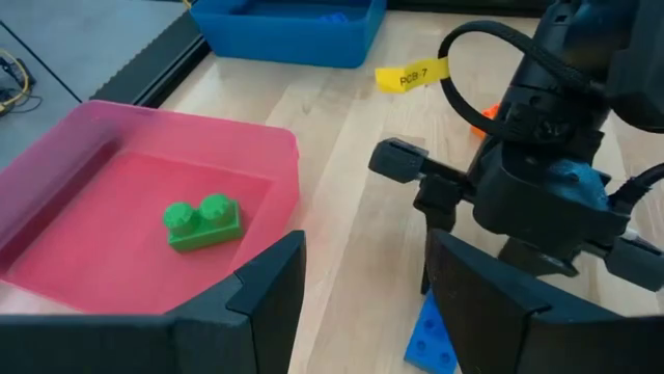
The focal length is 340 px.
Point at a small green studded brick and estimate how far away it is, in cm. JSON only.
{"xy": [203, 226], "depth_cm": 29.9}
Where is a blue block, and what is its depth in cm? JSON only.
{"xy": [430, 352], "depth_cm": 22.7}
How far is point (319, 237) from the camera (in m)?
0.306
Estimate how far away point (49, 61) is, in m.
2.300
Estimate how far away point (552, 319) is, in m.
0.054
